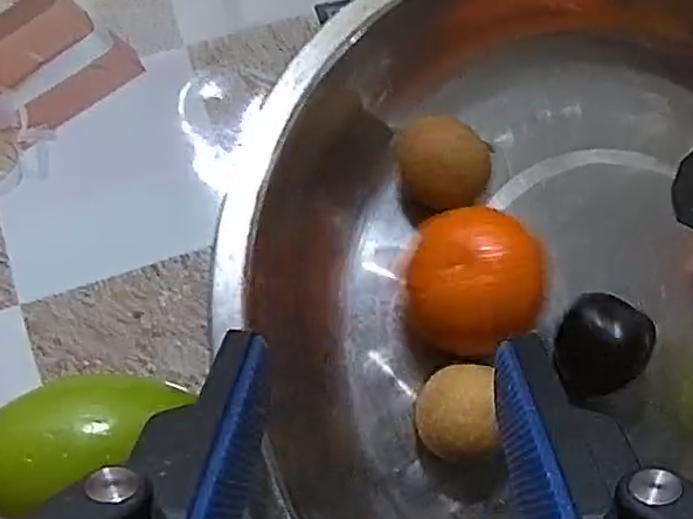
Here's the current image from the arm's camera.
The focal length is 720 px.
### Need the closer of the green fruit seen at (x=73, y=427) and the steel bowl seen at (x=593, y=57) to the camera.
The green fruit.

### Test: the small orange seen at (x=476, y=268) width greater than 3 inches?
No.

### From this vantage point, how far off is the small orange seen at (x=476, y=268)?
Approximately 6.6 inches.

